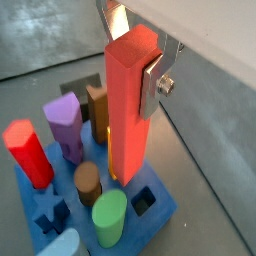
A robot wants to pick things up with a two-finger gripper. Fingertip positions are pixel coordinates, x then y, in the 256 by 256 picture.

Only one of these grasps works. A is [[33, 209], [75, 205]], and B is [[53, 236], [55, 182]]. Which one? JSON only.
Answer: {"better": "A", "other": "blocked"}

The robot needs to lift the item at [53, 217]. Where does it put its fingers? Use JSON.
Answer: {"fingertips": [[33, 235], [68, 194]]}

